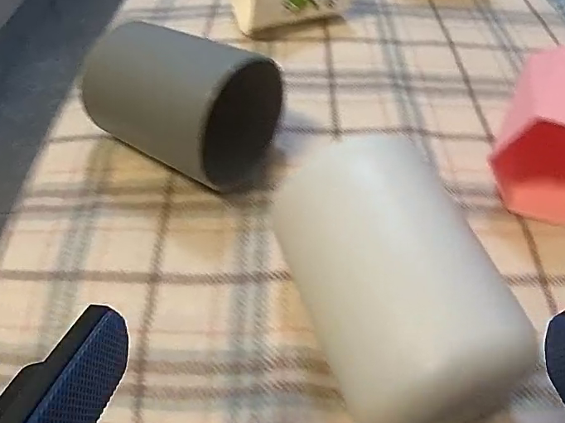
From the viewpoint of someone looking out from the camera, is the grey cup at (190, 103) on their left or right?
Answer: Left
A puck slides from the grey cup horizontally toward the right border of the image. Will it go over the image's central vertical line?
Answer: Yes
